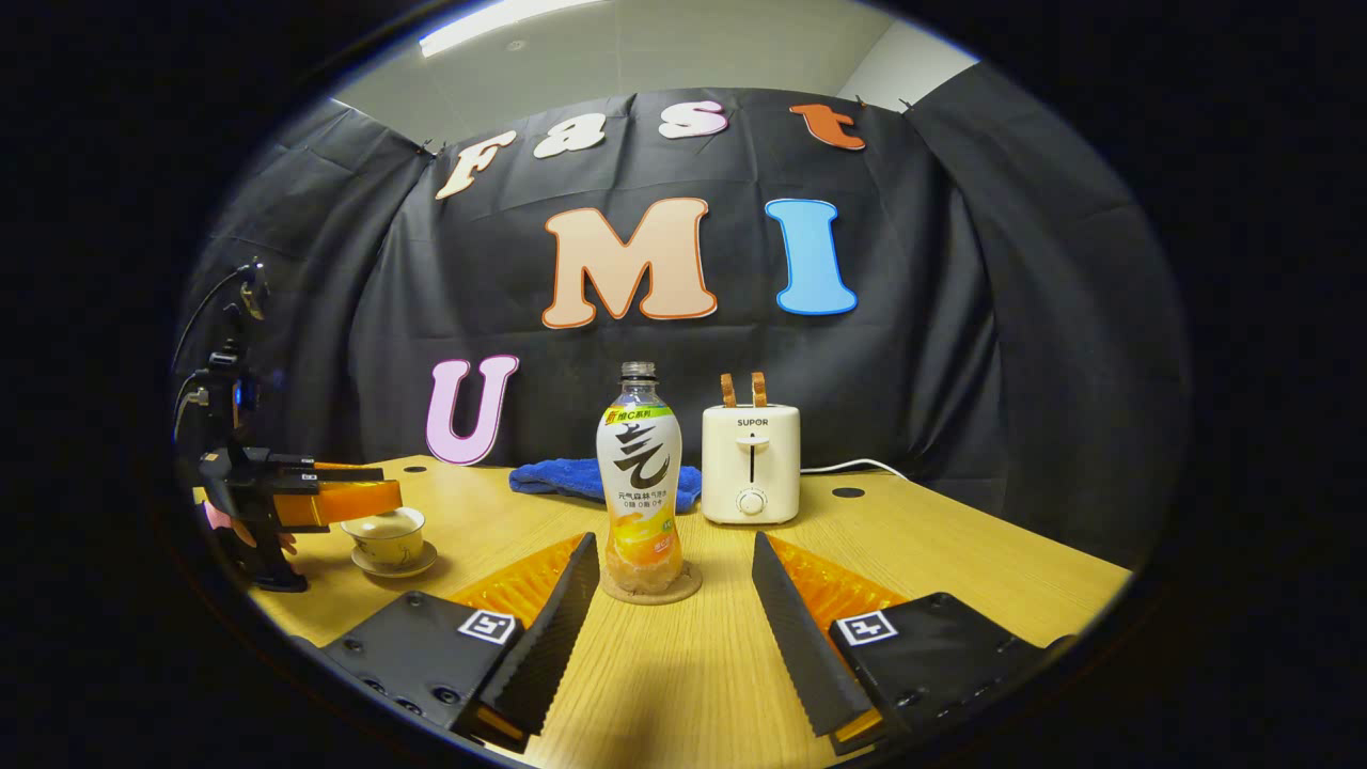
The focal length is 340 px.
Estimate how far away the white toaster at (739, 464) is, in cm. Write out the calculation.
True size ~ 12.4 cm
Edges: (702, 464), (799, 464)
Size in pixels = 799 - 702 = 97 px
Distance from the camera = focal length * true size / size in pixels = 340 * 12.4 / 97 = 43.5 cm
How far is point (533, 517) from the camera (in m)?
0.437
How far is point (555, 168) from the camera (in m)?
0.773
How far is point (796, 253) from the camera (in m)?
0.724
